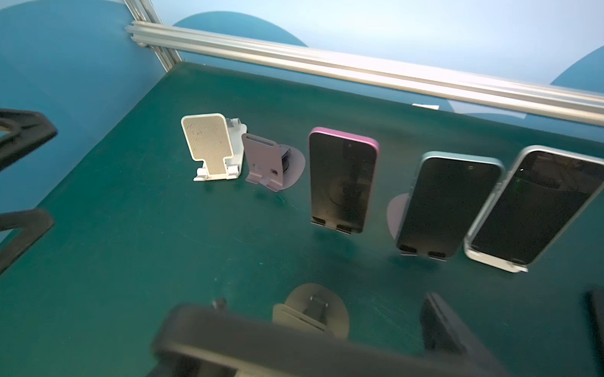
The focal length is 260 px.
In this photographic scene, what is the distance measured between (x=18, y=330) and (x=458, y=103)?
0.712 metres

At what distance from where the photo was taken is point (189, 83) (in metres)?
0.571

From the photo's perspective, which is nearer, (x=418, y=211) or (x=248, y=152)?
(x=418, y=211)

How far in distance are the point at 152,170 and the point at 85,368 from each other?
0.258 metres

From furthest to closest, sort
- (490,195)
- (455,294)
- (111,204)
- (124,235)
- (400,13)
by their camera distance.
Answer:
1. (111,204)
2. (124,235)
3. (400,13)
4. (455,294)
5. (490,195)

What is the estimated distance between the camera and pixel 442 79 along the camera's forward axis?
0.372 m

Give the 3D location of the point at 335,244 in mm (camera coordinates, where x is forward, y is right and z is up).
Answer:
(361, 48, -71)

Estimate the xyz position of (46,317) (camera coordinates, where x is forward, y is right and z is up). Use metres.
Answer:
(0.365, -0.319, -0.149)

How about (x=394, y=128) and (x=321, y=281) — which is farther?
(x=394, y=128)

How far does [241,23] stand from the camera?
491mm

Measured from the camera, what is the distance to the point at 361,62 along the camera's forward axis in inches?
16.03

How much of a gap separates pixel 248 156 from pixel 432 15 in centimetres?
34.0

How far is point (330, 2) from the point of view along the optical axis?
0.396 meters

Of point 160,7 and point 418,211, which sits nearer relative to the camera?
point 418,211

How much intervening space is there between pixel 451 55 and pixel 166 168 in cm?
51.4

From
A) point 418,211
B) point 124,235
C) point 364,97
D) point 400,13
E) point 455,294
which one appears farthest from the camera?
point 364,97

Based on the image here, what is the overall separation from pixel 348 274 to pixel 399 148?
0.709 feet

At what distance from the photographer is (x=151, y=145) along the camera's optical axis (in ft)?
1.612

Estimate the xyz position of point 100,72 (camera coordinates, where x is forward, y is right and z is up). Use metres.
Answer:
(0.504, -0.383, 0.211)

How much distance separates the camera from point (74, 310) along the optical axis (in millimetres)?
364

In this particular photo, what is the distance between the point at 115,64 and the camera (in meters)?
0.522

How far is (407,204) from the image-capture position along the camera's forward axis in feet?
0.883

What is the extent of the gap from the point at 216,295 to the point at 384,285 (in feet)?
0.700
